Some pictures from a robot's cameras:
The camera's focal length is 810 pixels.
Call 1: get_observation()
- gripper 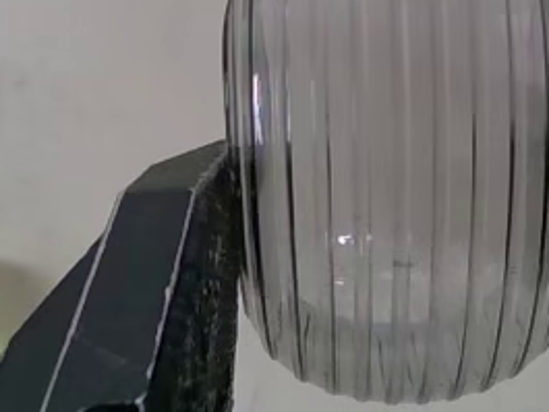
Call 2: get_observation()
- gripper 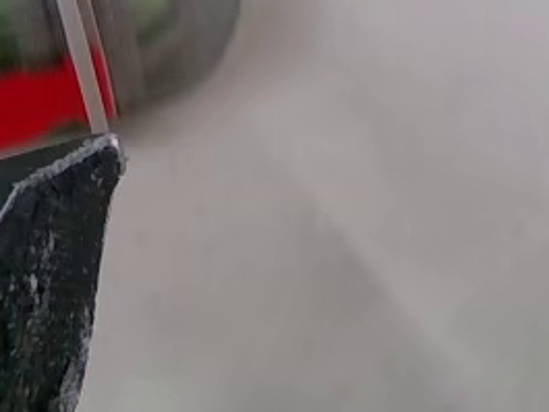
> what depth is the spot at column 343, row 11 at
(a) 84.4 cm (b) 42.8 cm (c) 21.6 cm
c
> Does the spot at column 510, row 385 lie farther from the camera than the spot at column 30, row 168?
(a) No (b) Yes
b
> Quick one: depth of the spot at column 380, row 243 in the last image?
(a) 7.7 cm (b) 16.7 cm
b
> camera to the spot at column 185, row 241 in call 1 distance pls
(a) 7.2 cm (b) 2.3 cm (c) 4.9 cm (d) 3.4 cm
a
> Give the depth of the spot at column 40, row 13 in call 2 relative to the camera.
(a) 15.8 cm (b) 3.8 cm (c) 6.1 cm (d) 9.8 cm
a
